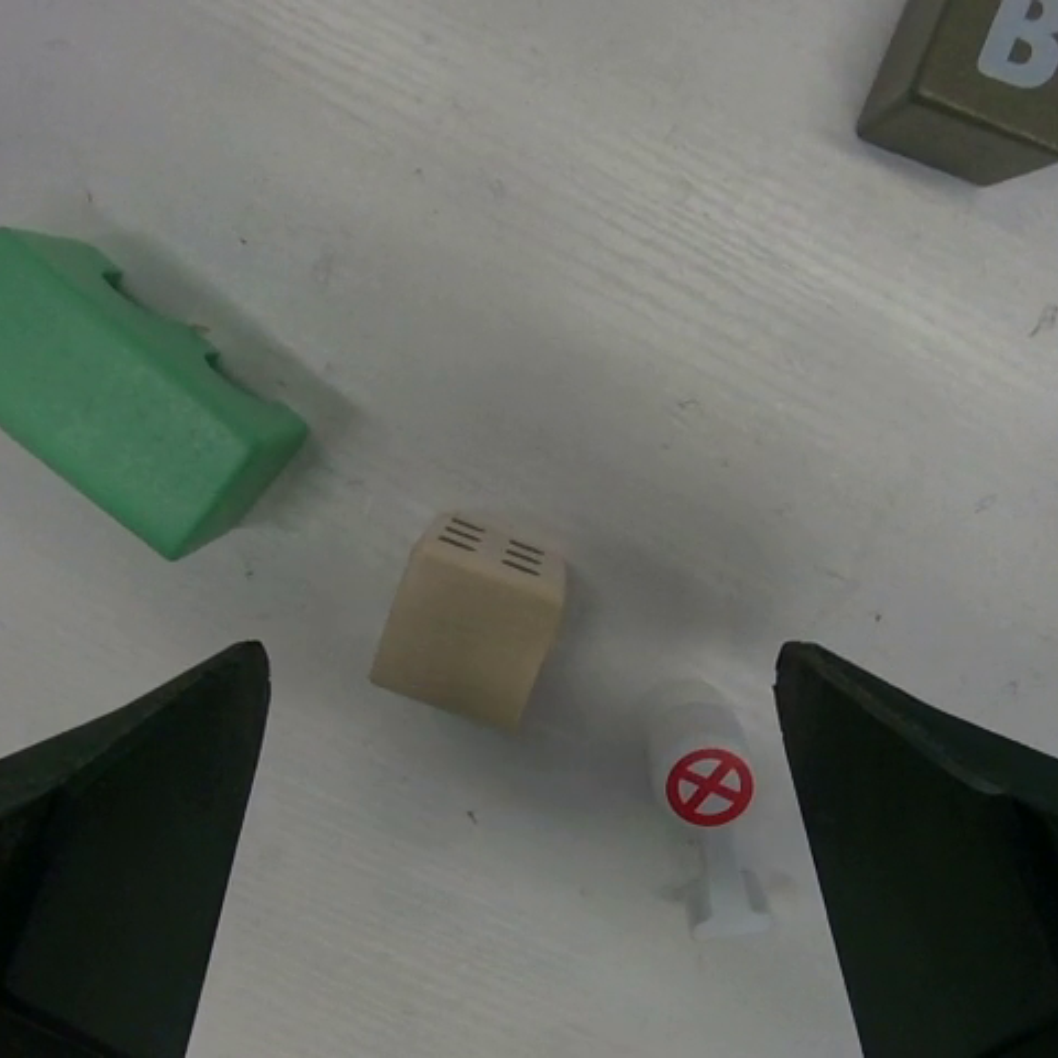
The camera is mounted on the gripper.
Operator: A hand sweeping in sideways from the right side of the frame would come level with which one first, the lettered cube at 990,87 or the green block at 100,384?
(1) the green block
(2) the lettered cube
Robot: (2)
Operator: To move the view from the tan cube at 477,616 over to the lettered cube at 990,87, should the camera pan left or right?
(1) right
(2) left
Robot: (1)
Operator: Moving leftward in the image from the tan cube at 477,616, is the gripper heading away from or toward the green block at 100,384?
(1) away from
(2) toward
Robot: (2)
